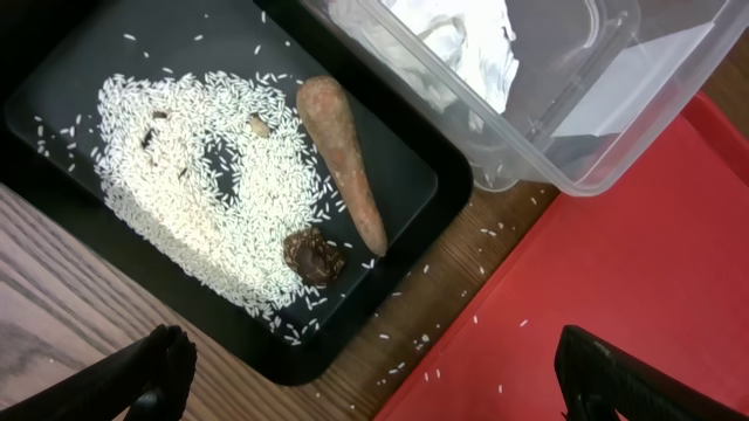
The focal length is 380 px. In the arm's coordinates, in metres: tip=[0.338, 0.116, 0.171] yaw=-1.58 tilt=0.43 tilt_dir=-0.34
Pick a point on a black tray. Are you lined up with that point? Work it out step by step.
Black tray: pixel (70, 70)
Spot straight below the gripper: (337, 247)
Gap right in the picture ≈ -0.169 m
Gap up in the picture ≈ 0.114 m
Picture right, in the arm's axes = (cos(yaw), sin(yaw)) = (cos(-1.58), sin(-1.58)) = (-0.009, -1.000)
Picture up, in the arm's axes = (-sin(yaw), cos(yaw)) = (1.000, -0.009)
Move = gap right · picture right + gap up · picture up = -0.169 · (-0.009, -1.000) + 0.114 · (1.000, -0.009) = (0.116, 0.168) m
Target = tip + move = (0.338, 0.116) + (0.116, 0.168) = (0.454, 0.284) m
Length of the move = √(0.116² + 0.168²) = 0.204 m
Lined up (within 0.02 m)? 0.204 ≥ 0.02, so no
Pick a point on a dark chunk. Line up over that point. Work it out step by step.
Dark chunk: pixel (313, 254)
Spot straight below the gripper: (337, 247)
Gap right in the picture ≈ -0.016 m
Gap up in the picture ≈ -0.001 m
Picture right, in the arm's axes = (cos(yaw), sin(yaw)) = (cos(-1.58), sin(-1.58)) = (-0.009, -1.000)
Picture up, in the arm's axes = (-sin(yaw), cos(yaw)) = (1.000, -0.009)
Move = gap right · picture right + gap up · picture up = -0.016 · (-0.009, -1.000) + (-0.001) · (1.000, -0.009) = (-0.001, 0.016) m
Target = tip + move = (0.338, 0.116) + (-0.001, 0.016) = (0.337, 0.132) m
Length of the move = √((-0.001)² + 0.016²) = 0.016 m
Already lined up (within 0.02 m)? 0.016 < 0.02, so yes
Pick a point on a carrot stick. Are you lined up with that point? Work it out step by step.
Carrot stick: pixel (345, 158)
Spot straight below the gripper: (337, 247)
Gap right in the picture ≈ 0.004 m
Gap up in the picture ≈ 0.060 m
Picture right, in the arm's axes = (cos(yaw), sin(yaw)) = (cos(-1.58), sin(-1.58)) = (-0.009, -1.000)
Picture up, in the arm's axes = (-sin(yaw), cos(yaw)) = (1.000, -0.009)
Move = gap right · picture right + gap up · picture up = 0.004 · (-0.009, -1.000) + 0.060 · (1.000, -0.009) = (0.060, -0.005) m
Target = tip + move = (0.338, 0.116) + (0.060, -0.005) = (0.398, 0.111) m
Length of the move = √(0.060² + (-0.005)²) = 0.060 m
Lined up (within 0.02 m)? 0.060 ≥ 0.02, so no
